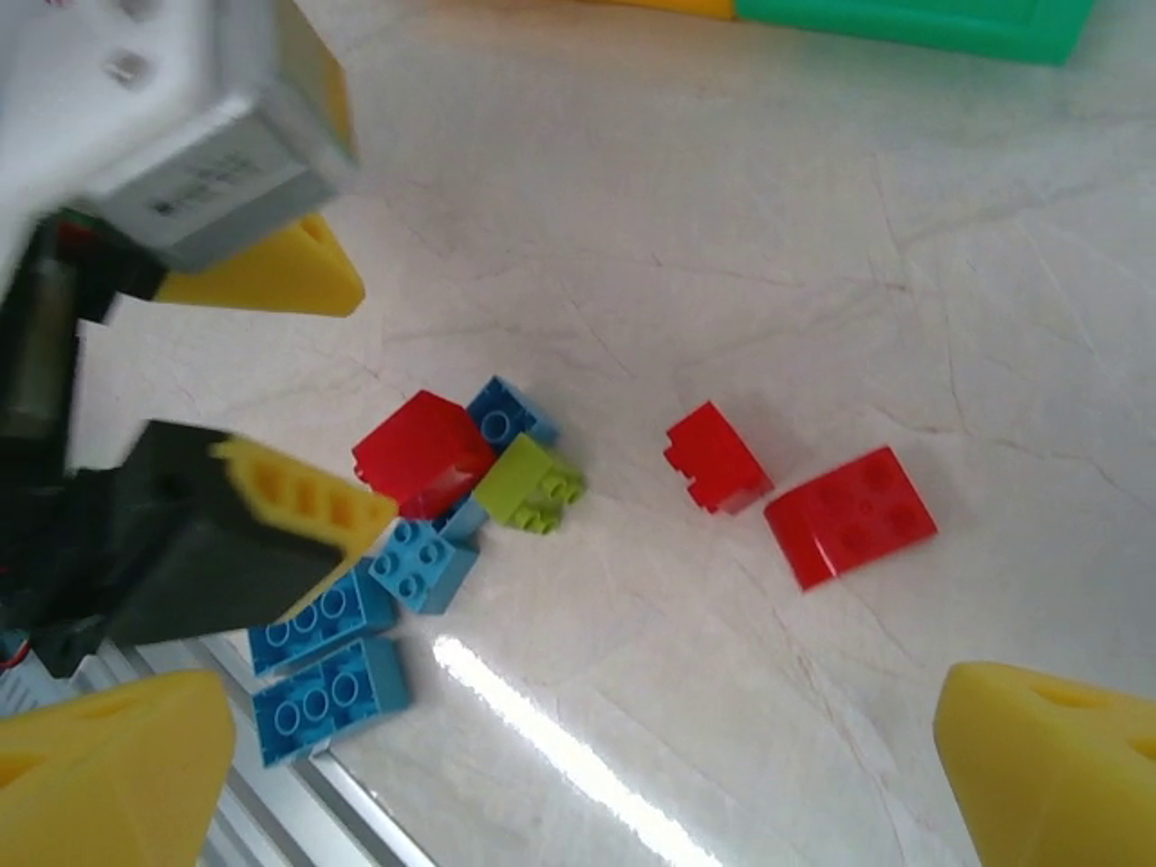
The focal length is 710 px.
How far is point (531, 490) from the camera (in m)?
0.265
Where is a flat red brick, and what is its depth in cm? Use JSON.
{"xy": [849, 515], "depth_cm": 23.0}
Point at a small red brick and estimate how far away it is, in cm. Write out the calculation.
Location: (716, 454)
Endpoints: (688, 481), (743, 442)
Size in pixels = √((743 - 688)² + (481 - 442)²) = 67 px
Physical size ≈ 2.2 cm
Distance = focal length × physical size / size in pixels = 710 × 2.2 / 67 = 23.3 cm
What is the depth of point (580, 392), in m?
0.301
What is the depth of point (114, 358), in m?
0.440
